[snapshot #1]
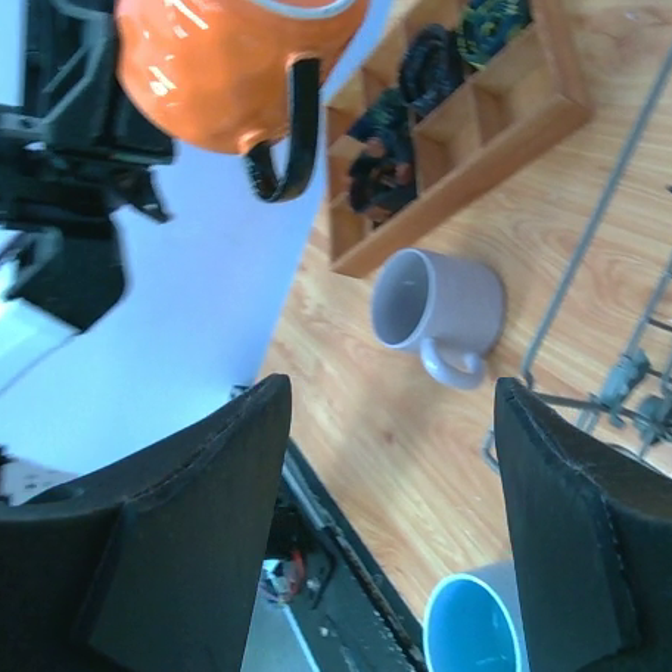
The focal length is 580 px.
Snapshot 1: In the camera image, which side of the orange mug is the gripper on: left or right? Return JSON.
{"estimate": "right"}

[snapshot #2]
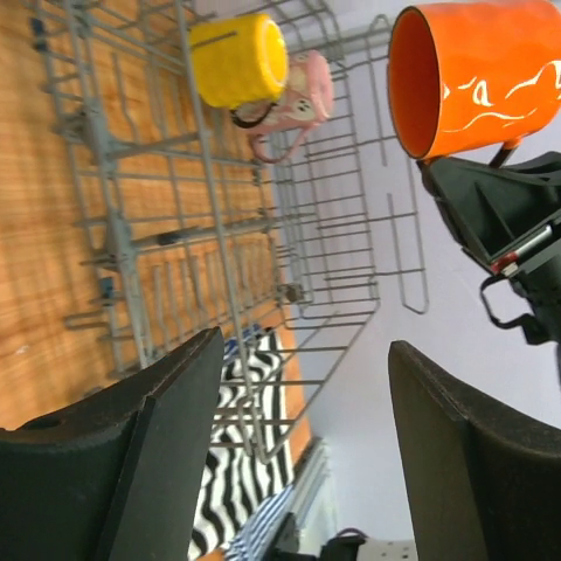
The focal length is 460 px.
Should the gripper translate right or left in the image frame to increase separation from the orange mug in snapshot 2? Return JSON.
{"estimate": "left"}

